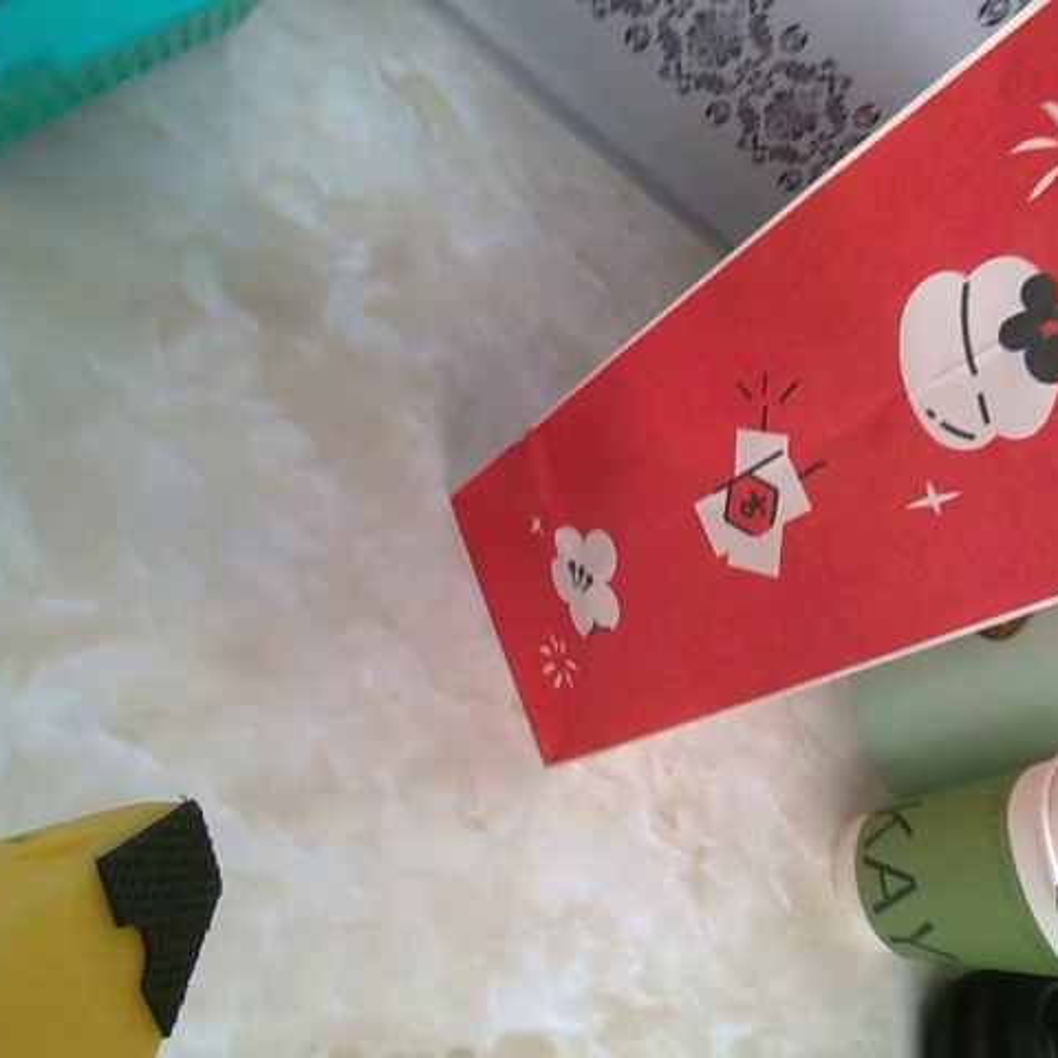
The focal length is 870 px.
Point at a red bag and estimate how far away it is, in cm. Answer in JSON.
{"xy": [1030, 362], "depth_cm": 18.0}
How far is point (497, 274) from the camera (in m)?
0.389
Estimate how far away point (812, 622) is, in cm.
22.6
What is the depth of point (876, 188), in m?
0.196
